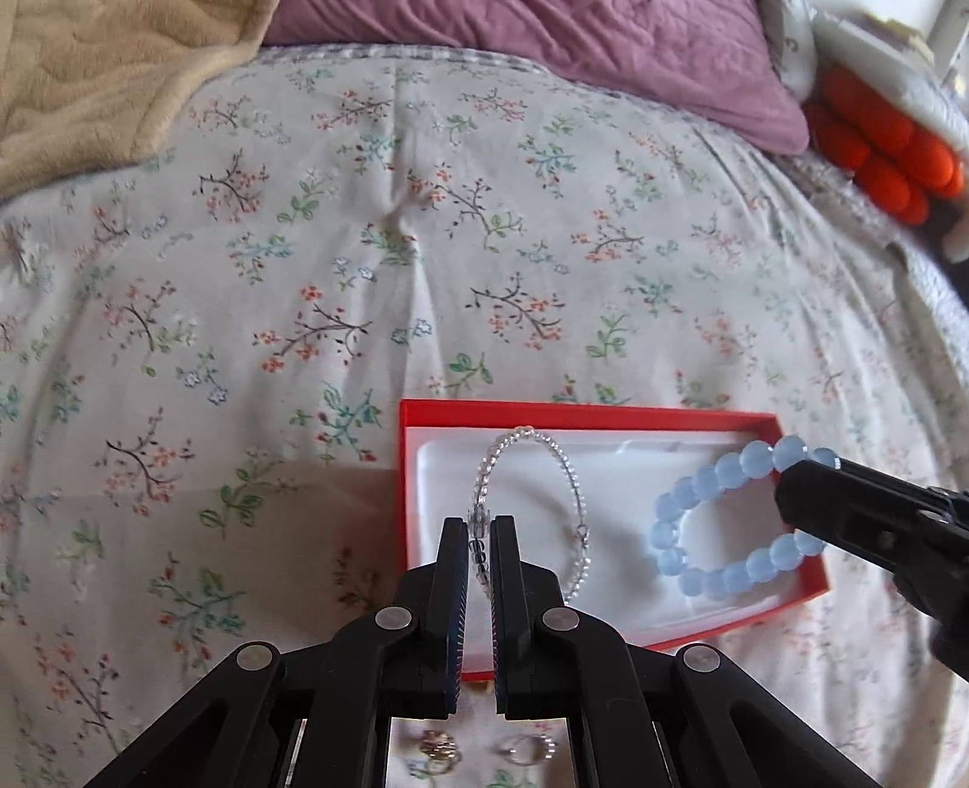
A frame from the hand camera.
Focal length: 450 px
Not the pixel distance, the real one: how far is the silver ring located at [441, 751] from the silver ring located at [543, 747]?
4.3 cm.
